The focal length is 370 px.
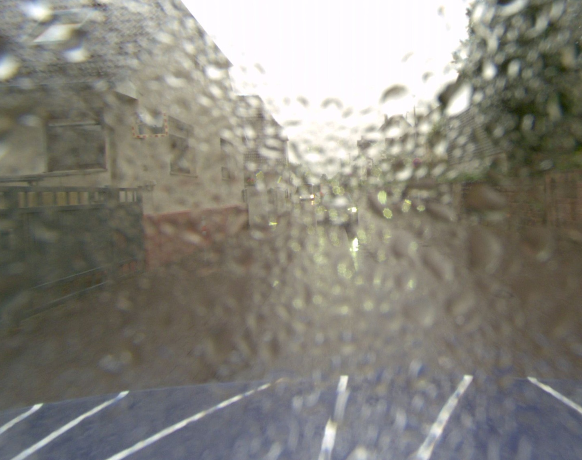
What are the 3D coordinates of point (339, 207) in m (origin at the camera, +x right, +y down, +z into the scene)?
(2.13, -0.94, 15.07)

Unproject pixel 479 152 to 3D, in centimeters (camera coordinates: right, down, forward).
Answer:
(793, -320, 1407)

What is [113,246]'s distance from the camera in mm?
6792

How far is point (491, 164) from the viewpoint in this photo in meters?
11.6

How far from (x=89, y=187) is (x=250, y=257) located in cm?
374

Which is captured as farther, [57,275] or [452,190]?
[452,190]

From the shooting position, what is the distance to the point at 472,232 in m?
10.3

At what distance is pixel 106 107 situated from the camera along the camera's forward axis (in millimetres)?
7584

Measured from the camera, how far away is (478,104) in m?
8.49

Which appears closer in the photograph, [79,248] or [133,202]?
[79,248]

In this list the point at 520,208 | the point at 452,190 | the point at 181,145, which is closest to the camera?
the point at 520,208

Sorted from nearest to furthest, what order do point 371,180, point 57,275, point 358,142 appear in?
point 57,275 → point 371,180 → point 358,142

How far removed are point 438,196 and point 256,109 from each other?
736 inches

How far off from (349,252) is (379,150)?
42084 mm

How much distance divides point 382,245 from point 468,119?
9.21 m

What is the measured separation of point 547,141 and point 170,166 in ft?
29.7

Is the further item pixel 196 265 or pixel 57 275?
pixel 196 265

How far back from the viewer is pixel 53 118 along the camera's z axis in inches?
309

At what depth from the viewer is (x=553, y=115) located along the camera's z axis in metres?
7.04

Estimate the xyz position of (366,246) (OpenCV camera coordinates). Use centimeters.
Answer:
(219, 45, 1012)

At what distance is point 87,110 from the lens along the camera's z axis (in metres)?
7.67

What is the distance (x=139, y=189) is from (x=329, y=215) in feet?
29.8

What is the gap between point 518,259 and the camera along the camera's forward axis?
820 centimetres
